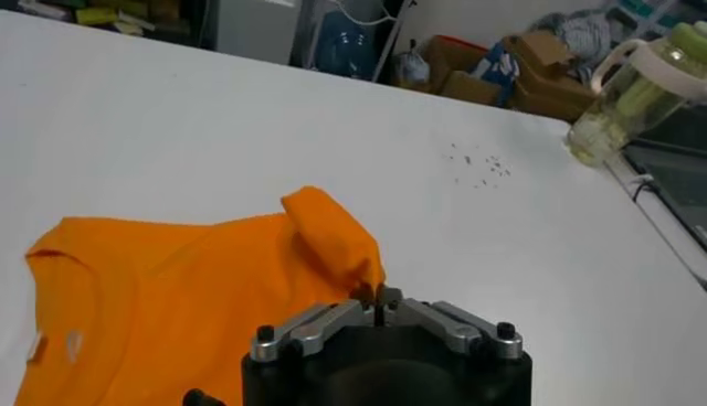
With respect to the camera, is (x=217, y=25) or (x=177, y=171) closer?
(x=177, y=171)

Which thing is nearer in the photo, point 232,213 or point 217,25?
point 232,213

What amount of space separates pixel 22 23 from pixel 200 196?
0.983ft

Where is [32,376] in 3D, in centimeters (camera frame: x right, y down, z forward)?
(-22.1, 11.6, 24.5)

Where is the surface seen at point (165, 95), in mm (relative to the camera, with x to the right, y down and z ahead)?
(-217, -126, 408)

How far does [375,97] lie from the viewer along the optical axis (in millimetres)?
552

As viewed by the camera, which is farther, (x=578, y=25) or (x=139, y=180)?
(x=578, y=25)

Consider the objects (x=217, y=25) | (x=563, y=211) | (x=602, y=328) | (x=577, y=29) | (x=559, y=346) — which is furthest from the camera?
(x=577, y=29)

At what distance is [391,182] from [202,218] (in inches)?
8.70

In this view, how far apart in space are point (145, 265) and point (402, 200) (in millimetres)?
274

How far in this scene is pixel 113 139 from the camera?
1.144ft

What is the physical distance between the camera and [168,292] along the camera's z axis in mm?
270

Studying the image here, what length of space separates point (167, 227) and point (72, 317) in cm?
8.9

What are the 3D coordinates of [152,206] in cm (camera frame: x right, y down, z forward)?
(-18.1, 0.0, 32.0)

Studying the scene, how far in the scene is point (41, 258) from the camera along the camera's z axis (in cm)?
25.9

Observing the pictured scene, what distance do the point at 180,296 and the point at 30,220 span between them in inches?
5.28

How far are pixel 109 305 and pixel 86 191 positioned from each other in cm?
11.2

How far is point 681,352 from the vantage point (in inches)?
17.19

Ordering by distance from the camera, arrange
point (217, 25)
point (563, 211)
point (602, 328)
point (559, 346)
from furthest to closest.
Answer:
point (217, 25)
point (563, 211)
point (602, 328)
point (559, 346)

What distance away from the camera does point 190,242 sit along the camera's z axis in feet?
0.962

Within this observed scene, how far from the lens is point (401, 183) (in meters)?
0.452

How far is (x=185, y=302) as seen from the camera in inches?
10.64

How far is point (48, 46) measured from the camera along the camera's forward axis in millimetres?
392
